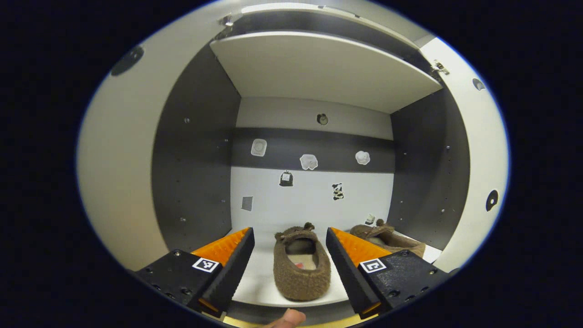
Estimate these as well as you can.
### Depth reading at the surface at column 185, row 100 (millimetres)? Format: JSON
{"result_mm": 147}

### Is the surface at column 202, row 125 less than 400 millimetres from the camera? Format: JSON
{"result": true}

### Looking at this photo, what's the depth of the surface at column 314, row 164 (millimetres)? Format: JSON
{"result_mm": 384}

